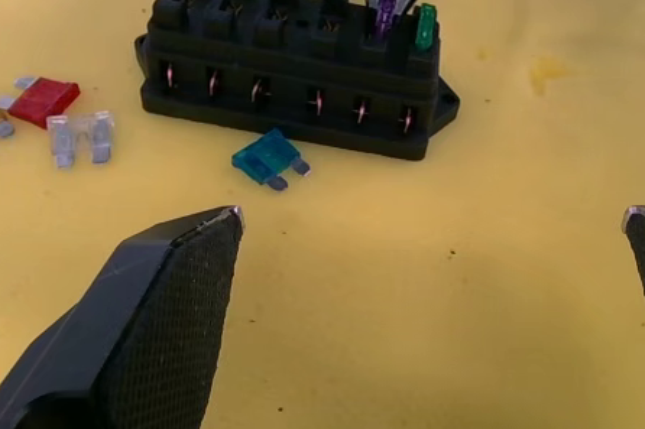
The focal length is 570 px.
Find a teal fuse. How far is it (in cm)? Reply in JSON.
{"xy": [271, 155], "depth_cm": 17.9}
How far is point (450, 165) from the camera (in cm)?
19.0
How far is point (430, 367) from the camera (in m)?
0.141
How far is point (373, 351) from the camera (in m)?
0.142
